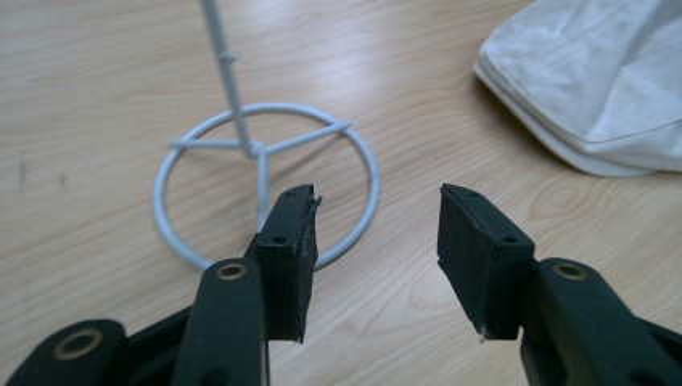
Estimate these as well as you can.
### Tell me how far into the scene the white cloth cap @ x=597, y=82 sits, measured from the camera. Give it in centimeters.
Close to 22.4 centimeters.

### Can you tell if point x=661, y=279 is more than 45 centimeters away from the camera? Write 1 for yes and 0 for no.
0

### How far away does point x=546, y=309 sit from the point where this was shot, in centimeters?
It's 6.3 centimeters away.

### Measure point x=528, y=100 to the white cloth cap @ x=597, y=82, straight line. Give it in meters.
About 0.043 meters, straight-line.

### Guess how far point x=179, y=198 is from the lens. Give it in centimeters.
Roughly 21.0 centimeters.

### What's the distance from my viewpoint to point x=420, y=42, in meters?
Looks like 0.329 meters.

